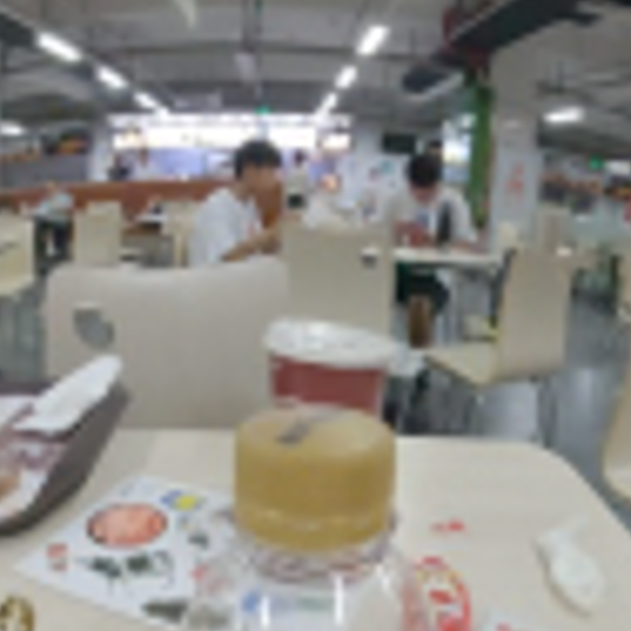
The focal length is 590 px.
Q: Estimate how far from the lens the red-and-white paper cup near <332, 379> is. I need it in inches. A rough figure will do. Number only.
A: 15
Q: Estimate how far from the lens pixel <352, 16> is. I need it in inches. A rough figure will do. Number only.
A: 240
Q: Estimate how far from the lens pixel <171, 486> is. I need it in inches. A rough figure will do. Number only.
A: 17
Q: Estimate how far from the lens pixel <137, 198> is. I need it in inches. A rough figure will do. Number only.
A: 257
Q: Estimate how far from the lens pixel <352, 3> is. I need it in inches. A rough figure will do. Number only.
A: 225
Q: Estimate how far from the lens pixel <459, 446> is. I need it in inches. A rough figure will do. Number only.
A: 22
